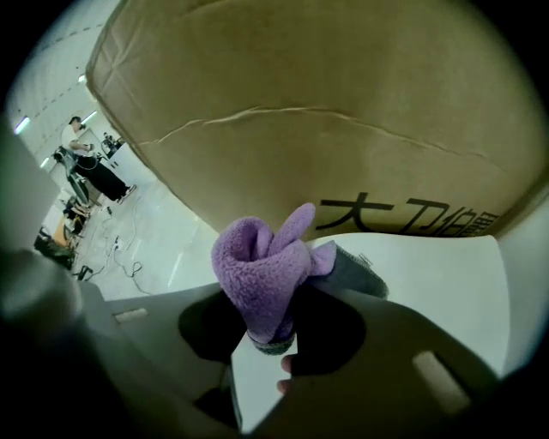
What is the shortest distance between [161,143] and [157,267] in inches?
35.98

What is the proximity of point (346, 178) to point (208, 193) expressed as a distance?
0.161 meters

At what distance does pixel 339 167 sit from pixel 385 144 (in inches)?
1.45

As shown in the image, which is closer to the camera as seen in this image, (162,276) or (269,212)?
(269,212)

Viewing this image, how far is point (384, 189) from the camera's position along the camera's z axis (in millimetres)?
92

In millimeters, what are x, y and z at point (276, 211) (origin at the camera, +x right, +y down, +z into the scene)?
(4, -3, 162)

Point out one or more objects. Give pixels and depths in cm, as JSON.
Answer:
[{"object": "cardboard box", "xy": [343, 104], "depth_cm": 5.2}]

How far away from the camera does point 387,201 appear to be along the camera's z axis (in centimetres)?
10.1

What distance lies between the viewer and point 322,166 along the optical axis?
0.093 metres

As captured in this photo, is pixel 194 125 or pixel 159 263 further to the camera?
pixel 159 263

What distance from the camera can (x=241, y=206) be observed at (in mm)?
170

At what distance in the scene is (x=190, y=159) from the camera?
113 millimetres

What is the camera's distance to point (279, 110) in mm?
65

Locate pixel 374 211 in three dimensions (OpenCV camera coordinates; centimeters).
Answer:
(10.8, -0.3, 11.8)

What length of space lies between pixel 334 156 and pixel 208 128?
0.096m

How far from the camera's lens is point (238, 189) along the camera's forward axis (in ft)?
0.459

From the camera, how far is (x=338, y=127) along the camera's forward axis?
2.55 inches

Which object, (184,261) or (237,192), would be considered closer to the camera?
(237,192)
